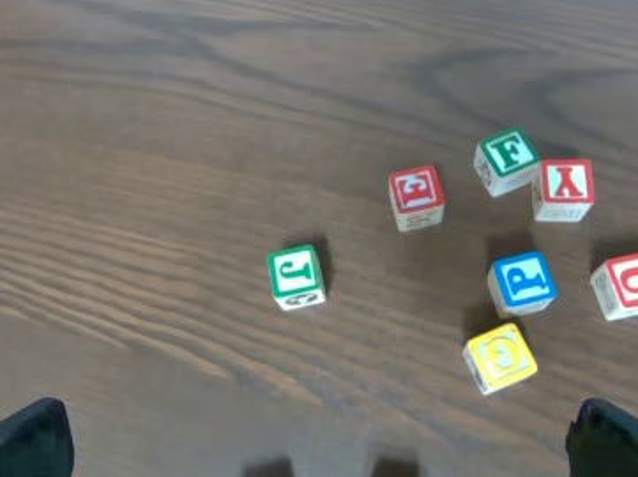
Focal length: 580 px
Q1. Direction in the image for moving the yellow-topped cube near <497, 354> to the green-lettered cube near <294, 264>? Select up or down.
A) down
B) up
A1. B)

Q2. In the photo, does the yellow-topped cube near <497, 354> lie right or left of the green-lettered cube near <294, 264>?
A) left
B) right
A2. B)

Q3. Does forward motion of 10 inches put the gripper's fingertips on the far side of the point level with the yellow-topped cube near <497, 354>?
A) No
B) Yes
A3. B)

